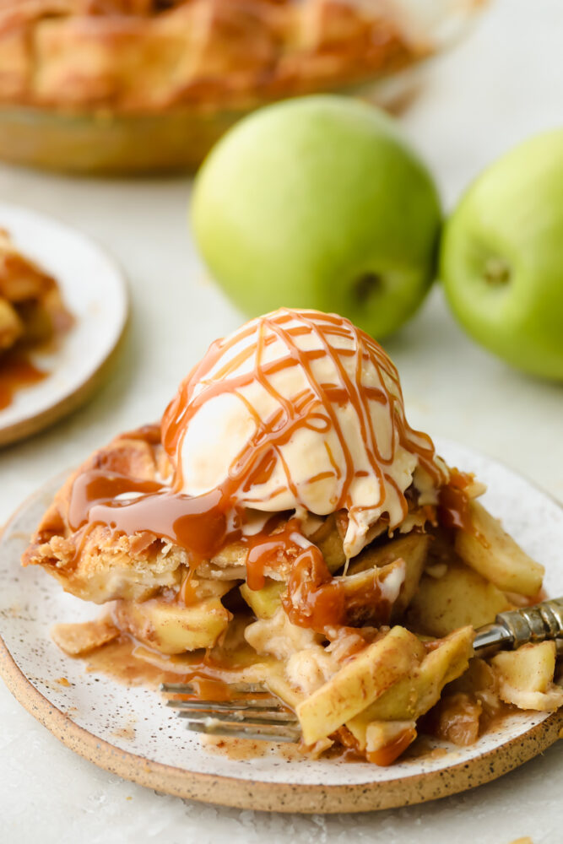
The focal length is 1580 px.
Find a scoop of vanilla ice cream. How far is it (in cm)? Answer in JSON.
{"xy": [300, 423], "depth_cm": 37.5}
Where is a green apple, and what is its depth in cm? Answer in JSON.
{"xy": [319, 213], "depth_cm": 51.2}
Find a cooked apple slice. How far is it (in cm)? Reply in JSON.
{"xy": [359, 684], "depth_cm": 34.9}
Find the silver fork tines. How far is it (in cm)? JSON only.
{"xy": [235, 713], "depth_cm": 36.3}
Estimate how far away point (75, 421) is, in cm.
51.6
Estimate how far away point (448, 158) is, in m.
0.72
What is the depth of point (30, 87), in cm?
64.2
